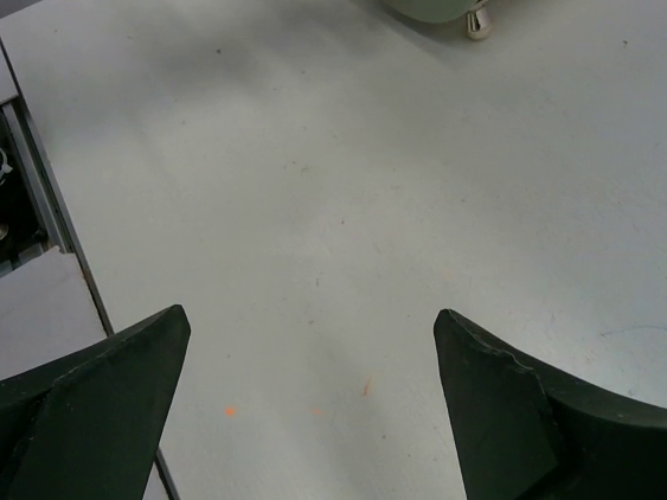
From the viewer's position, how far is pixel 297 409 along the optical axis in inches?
12.38

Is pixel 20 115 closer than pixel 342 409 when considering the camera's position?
No

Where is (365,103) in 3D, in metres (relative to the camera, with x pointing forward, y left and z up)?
(0.448, -0.030, 0.139)

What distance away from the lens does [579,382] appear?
0.289ft

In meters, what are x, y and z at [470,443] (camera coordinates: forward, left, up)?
(0.113, -0.034, -0.048)

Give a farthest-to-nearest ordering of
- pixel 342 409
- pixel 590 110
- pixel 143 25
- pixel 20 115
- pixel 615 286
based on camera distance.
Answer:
pixel 143 25, pixel 20 115, pixel 590 110, pixel 615 286, pixel 342 409

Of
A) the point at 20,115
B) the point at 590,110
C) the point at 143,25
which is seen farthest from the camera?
the point at 143,25

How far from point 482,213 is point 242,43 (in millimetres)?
327

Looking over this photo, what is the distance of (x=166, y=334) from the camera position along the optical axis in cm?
13.0

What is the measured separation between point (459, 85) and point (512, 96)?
5.0cm

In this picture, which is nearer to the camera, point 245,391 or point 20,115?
point 245,391

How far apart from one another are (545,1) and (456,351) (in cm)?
49.7

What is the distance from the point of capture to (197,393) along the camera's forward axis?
32.8 centimetres

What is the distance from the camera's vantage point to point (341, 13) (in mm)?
519

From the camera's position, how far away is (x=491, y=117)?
0.421m

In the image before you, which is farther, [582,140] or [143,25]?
[143,25]

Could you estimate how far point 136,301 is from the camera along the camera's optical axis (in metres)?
0.371

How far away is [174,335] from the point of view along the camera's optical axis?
13.7 centimetres

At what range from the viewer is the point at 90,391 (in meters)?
0.089

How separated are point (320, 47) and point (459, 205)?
241 mm

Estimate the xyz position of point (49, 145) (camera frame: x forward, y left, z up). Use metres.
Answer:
(0.473, 0.292, 0.107)

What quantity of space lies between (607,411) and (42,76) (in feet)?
2.086

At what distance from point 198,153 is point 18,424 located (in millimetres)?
400
